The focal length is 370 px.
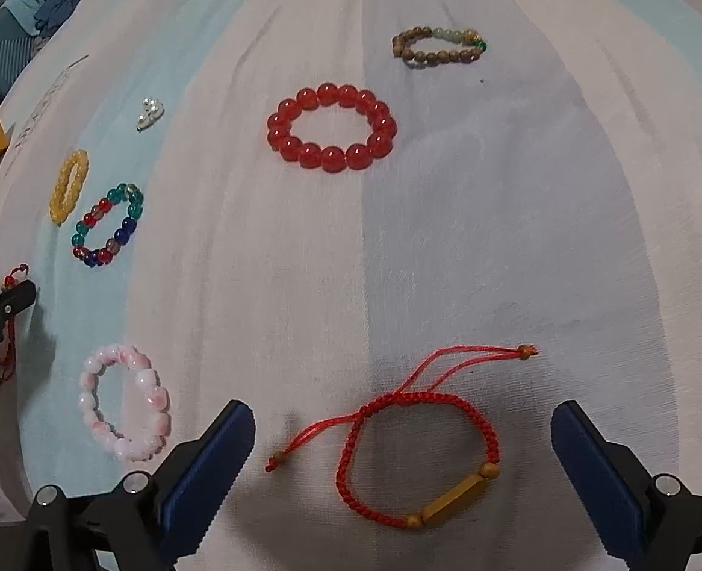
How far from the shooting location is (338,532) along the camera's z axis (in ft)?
0.428

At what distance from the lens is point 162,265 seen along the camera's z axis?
0.637 feet

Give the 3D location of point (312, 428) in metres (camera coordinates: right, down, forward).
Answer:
(-0.018, 0.060, 0.148)

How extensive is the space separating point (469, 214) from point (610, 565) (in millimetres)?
181

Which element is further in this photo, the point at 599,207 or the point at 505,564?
the point at 599,207

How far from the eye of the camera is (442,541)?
0.121 m

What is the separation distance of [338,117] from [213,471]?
18.9 cm

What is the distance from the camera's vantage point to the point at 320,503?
136 mm

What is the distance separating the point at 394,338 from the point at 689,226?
0.177 m

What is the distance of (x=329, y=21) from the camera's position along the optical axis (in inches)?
10.09

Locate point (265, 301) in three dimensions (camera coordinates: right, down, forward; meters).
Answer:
(-0.040, 0.007, 0.173)

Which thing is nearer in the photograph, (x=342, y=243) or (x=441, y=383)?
(x=441, y=383)

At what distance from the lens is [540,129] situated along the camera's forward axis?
0.177 meters

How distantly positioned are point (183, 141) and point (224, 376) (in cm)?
16.5

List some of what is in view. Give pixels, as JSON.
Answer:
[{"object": "brown-green bead bracelet", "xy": [437, 47]}, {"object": "pink bead bracelet", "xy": [123, 411]}, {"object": "red bead bracelet", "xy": [332, 126]}]

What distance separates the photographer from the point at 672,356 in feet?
0.401

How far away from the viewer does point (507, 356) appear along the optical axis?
0.142 metres

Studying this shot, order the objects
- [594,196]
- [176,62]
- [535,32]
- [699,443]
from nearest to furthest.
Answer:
1. [699,443]
2. [594,196]
3. [535,32]
4. [176,62]
